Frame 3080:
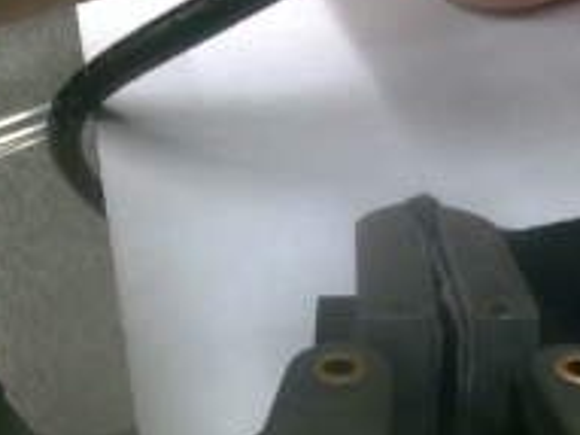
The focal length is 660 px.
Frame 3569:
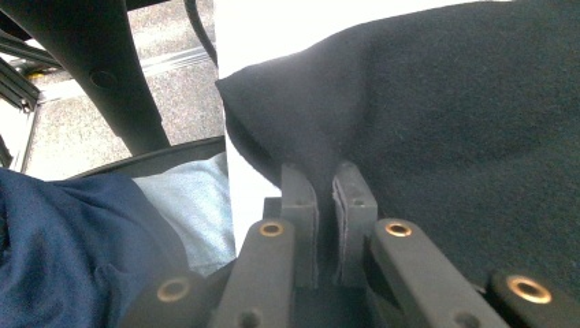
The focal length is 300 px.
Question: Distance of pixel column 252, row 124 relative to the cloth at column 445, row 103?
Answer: Approximately 9.3 centimeters

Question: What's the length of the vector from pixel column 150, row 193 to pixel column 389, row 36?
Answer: Approximately 22.1 centimeters

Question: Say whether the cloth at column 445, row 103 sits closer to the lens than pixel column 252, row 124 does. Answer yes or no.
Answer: No

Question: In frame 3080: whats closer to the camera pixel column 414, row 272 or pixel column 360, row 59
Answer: Pixel column 414, row 272

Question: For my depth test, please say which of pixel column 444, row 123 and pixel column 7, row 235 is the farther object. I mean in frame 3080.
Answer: Pixel column 7, row 235

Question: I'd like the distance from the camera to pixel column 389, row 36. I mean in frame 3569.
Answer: Approximately 15.5 centimeters

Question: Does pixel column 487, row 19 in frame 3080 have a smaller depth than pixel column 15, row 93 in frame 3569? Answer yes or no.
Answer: Yes

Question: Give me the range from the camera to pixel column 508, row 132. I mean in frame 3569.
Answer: Approximately 13.4 centimeters

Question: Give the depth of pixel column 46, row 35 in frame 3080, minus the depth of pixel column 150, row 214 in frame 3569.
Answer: 113.7 centimeters

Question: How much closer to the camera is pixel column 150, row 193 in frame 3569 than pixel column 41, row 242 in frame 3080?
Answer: 82.7 centimeters

